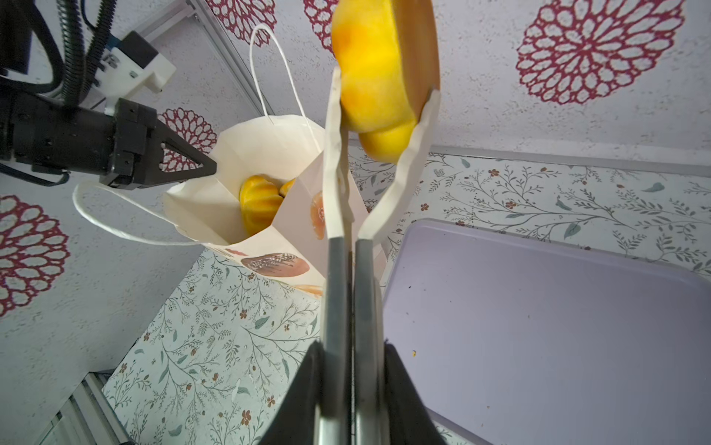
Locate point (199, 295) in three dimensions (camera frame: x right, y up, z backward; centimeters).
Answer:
(-35.1, -16.9, -56.6)

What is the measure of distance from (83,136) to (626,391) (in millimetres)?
601

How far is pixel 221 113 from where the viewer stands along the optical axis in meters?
0.690

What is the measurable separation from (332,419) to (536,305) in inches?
15.34

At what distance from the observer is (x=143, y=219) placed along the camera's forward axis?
584 millimetres

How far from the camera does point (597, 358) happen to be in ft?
0.980

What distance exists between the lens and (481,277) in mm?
388

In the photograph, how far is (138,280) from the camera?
0.596 meters

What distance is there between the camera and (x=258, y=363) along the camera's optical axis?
43.5cm

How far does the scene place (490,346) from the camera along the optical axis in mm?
339

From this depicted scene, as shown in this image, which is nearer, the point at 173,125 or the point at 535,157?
the point at 535,157

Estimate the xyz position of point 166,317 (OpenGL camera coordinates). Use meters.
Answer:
(-0.421, -0.214, -0.562)

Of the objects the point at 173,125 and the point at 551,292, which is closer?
the point at 551,292

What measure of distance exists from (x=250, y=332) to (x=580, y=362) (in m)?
0.503

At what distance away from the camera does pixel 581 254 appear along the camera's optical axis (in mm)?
360

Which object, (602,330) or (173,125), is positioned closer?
(602,330)

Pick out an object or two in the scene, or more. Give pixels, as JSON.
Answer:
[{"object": "yellow bun", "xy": [370, 73]}]

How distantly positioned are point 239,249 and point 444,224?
34.9cm
